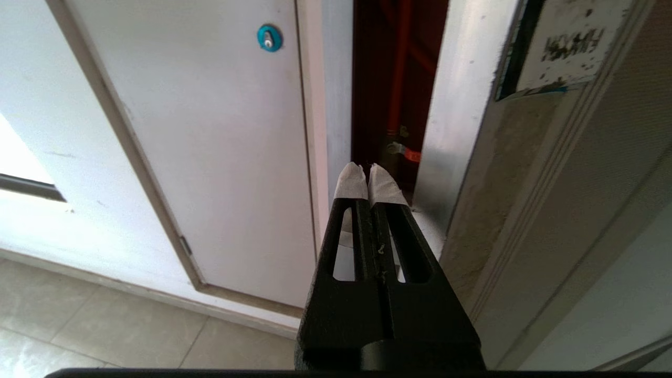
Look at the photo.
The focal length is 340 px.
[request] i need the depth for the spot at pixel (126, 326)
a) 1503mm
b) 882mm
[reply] a
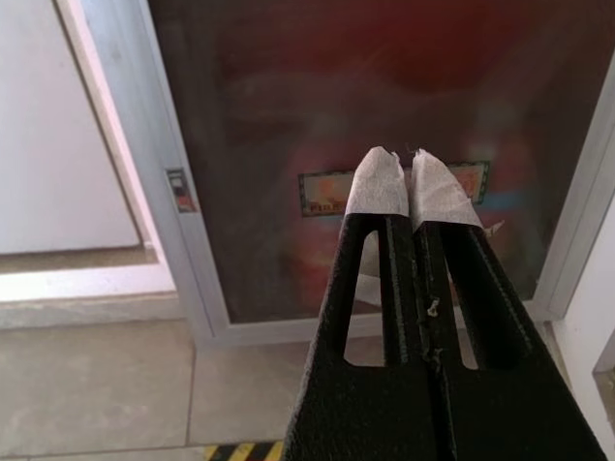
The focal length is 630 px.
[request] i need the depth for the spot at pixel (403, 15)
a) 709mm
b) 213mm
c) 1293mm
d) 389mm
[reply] a
